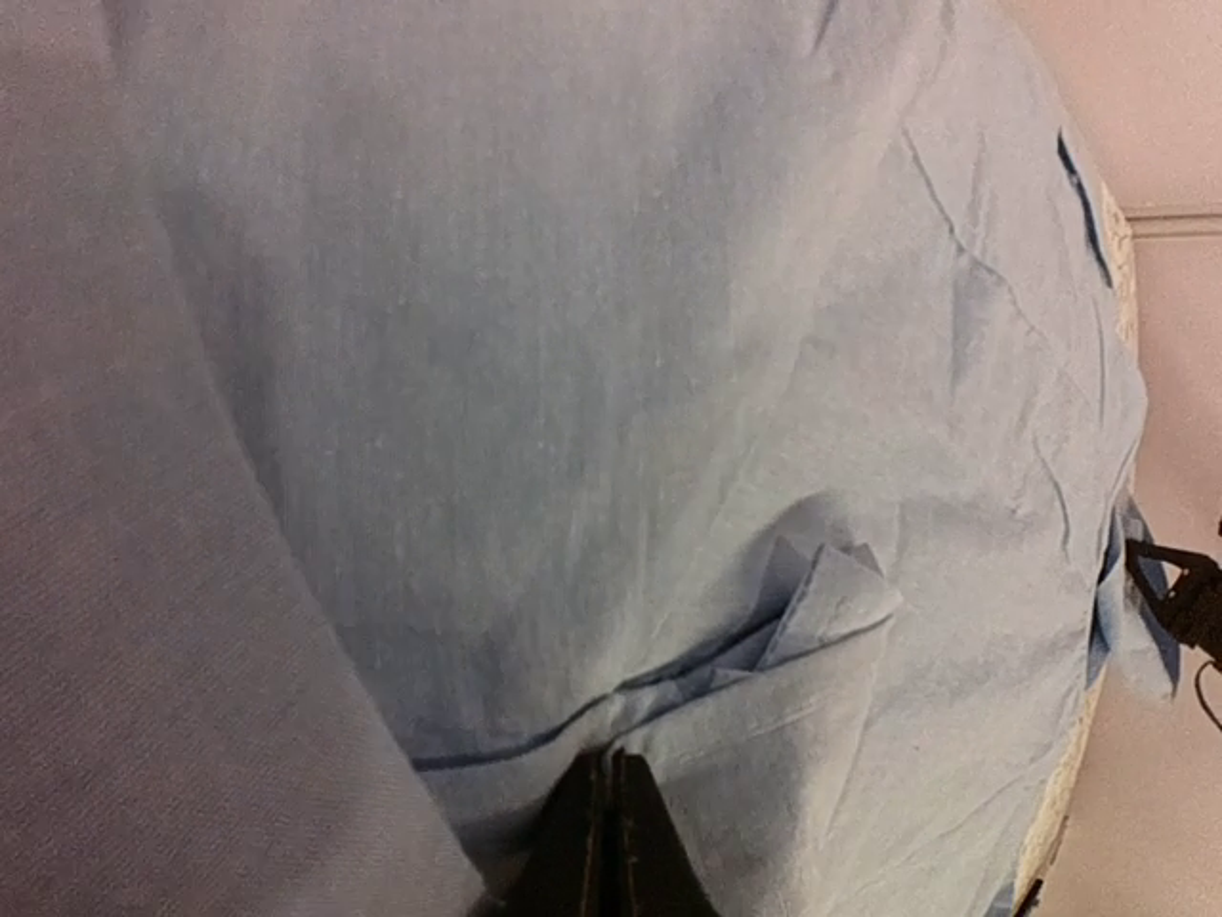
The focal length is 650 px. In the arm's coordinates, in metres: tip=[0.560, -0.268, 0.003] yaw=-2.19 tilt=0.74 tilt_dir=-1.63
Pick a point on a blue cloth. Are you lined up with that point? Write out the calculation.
Blue cloth: at (676, 373)
Spot straight below the gripper: (588, 766)
Offset right in the image ≈ 0.018 m
Offset up in the image ≈ 0.062 m
Image right, in the arm's axes = (cos(yaw), sin(yaw)) = (cos(-2.19), sin(-2.19)) = (-0.580, -0.814)
Image up, in the arm's axes = (-sin(yaw), cos(yaw)) = (0.814, -0.580)
Move = offset right * image right + offset up * image up = 0.018 * (-0.580, -0.814) + 0.062 * (0.814, -0.580) = (0.040, -0.051) m
Target = tip + move = (0.560, -0.268) + (0.040, -0.051) = (0.600, -0.319) m
Distance to move = sqrt(0.040^2 + (-0.051)^2) = 0.065 m
Lined up (within 0.02 m)? 0.065 >= 0.02, so no
